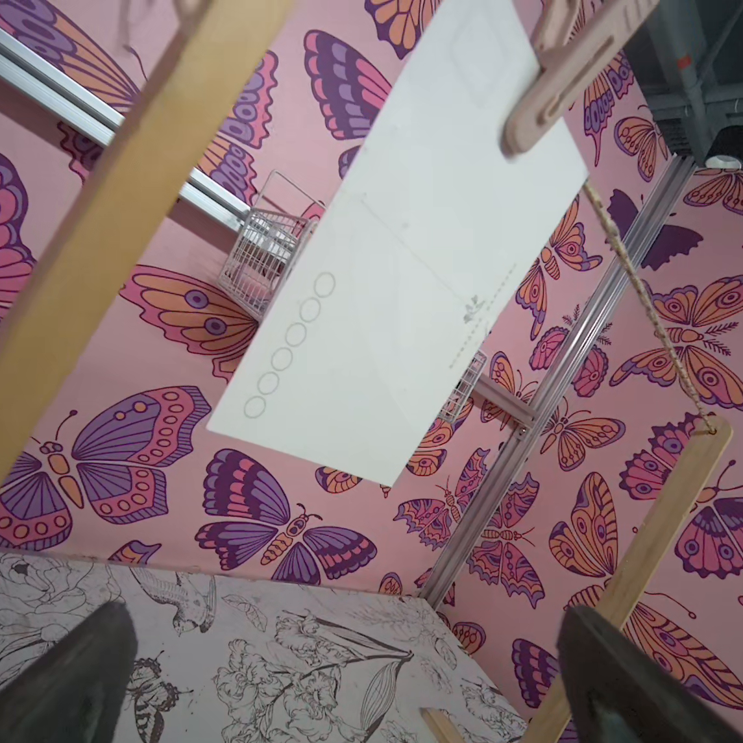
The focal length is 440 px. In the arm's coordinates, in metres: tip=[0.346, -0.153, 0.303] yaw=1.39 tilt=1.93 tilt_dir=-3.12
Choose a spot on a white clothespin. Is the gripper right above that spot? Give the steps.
White clothespin: at (574, 60)
Where the gripper would land: below the picture
Error right in the picture ≈ -0.005 m
Error up in the picture ≈ 0.051 m
Picture right, in the arm's axes = (cos(yaw), sin(yaw)) = (cos(1.39), sin(1.39)) = (0.180, 0.984)
Picture up, in the arm's axes = (-sin(yaw), cos(yaw)) = (-0.984, 0.180)
Move = error right × picture right + error up × picture up = -0.005 × (0.180, 0.984) + 0.051 × (-0.984, 0.180) = (-0.051, 0.004) m
Target = tip + move = (0.346, -0.153) + (-0.051, 0.004) = (0.295, -0.149) m
Distance to move = √((-0.051)² + 0.004²) = 0.051 m
Lined up (within 0.02 m)? 0.051 ≥ 0.02, so no
